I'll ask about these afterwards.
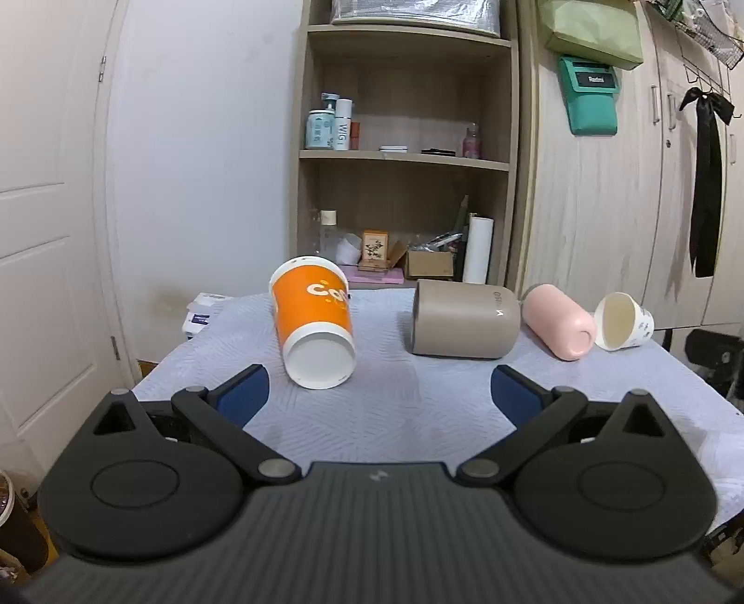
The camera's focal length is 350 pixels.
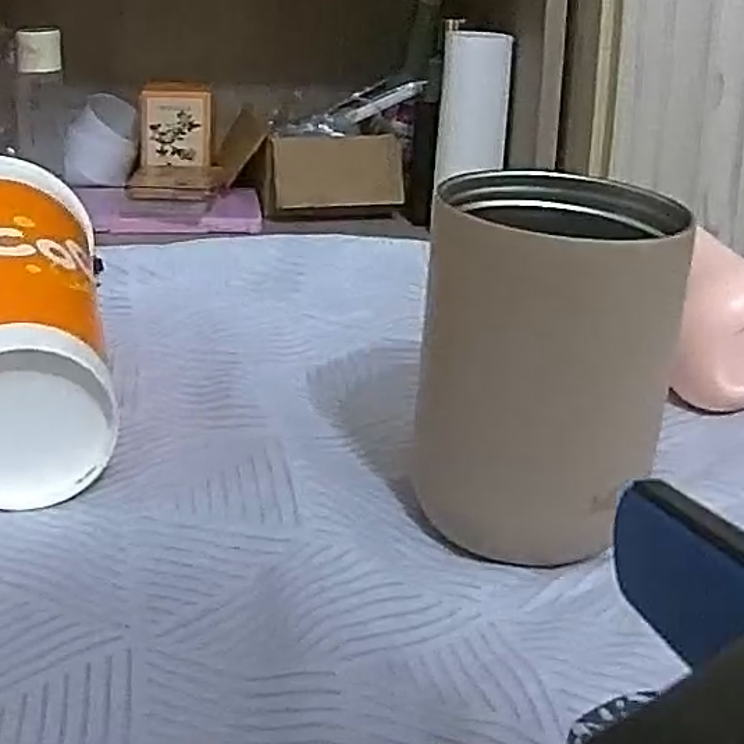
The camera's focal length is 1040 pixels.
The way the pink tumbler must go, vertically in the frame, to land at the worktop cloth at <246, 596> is down.
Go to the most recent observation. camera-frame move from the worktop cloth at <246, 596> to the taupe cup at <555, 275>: 8.0 cm to the right, 8.9 cm up and 1.4 cm back
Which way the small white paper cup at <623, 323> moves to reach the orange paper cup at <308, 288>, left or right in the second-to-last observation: left.
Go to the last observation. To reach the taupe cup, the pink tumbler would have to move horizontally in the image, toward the left.
